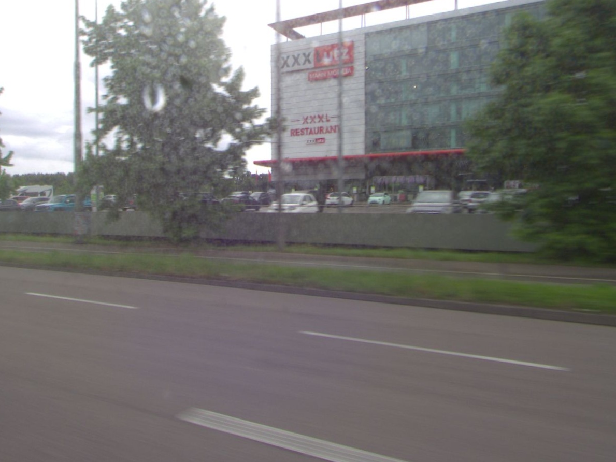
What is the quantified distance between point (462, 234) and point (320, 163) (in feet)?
196

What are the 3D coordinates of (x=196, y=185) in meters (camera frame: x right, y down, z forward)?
(-4.11, -1.61, 18.31)

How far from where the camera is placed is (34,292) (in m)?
9.28

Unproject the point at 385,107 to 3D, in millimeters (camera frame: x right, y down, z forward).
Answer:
(11006, -17216, 74890)

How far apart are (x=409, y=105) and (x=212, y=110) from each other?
58635mm

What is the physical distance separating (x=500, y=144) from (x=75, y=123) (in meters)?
15.2

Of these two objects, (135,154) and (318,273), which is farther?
(135,154)

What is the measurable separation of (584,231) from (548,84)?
10.9ft

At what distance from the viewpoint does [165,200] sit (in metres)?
20.6

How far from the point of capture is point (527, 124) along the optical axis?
1237 centimetres

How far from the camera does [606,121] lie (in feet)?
38.5

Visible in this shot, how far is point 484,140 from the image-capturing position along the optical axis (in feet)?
47.5

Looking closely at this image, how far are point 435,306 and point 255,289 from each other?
3.46 meters

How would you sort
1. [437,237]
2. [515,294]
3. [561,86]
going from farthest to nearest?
[437,237] > [561,86] > [515,294]

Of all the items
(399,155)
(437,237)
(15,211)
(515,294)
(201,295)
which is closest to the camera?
(515,294)

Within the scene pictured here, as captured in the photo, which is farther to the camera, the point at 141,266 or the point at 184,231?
the point at 184,231

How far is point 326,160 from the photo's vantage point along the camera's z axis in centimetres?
7249

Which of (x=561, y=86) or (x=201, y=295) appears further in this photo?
(x=561, y=86)

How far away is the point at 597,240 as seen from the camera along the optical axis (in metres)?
12.4

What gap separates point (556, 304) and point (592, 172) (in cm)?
524

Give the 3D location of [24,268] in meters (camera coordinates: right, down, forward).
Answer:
(-7.81, 1.02, 13.24)

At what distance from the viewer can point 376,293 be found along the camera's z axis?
9.32 meters

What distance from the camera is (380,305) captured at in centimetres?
889
